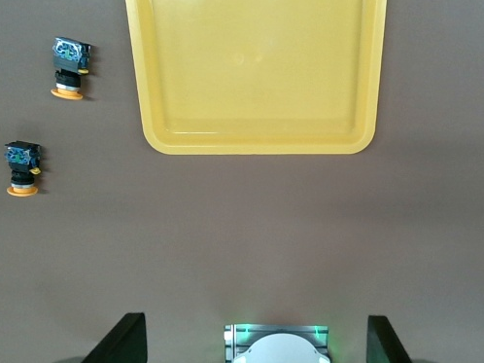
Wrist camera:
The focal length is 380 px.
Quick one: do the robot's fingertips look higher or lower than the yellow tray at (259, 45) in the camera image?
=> lower
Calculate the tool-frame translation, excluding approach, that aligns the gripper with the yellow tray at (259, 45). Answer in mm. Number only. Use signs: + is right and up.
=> [-24, 215]
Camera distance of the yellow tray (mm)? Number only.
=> 524
